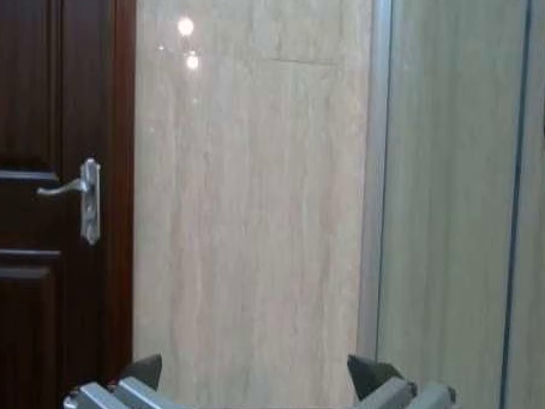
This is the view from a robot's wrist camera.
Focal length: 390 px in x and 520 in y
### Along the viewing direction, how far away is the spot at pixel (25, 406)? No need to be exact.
83 cm.

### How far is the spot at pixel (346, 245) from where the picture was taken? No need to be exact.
87 cm.

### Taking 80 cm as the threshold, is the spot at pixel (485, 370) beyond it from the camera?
No.

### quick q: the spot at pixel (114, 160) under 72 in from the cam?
Yes.

